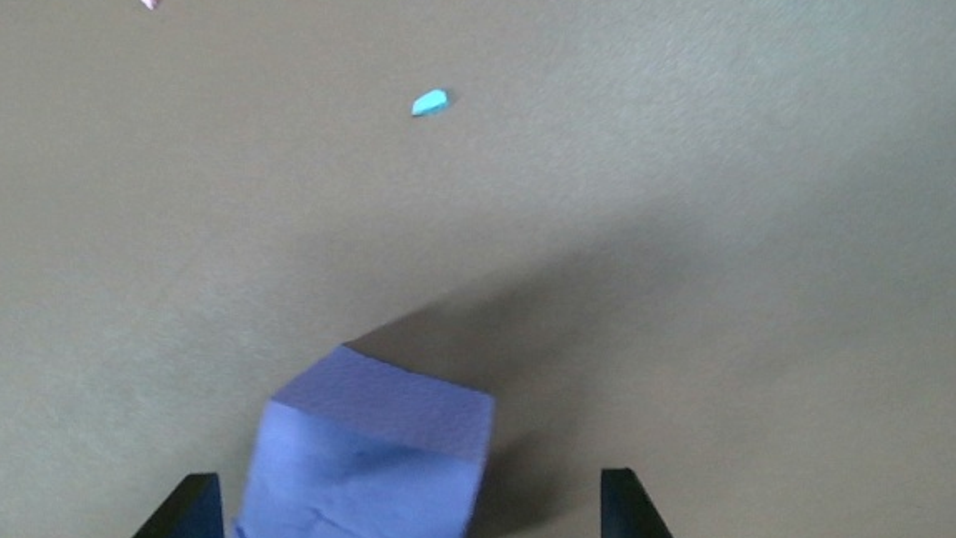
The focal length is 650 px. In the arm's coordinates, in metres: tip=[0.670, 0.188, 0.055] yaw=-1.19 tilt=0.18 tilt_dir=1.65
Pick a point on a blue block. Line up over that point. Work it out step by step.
Blue block: at (372, 448)
Spot straight below the gripper: (413, 476)
Offset right in the picture ≈ -0.011 m
Offset up in the picture ≈ 0.007 m
Picture right, in the arm's axes = (cos(yaw), sin(yaw)) = (cos(-1.19), sin(-1.19)) = (0.372, -0.928)
Picture up, in the arm's axes = (-sin(yaw), cos(yaw)) = (0.928, 0.372)
Move = offset right · picture right + offset up · picture up = -0.011 · (0.372, -0.928) + 0.007 · (0.928, 0.372) = (0.002, 0.013) m
New position = tip + move = (0.670, 0.188) + (0.002, 0.013) = (0.672, 0.201) m
Distance to move = √(0.002² + 0.013²) = 0.013 m
Lined up before the move (within 0.02 m)? 0.013 < 0.02, so yes
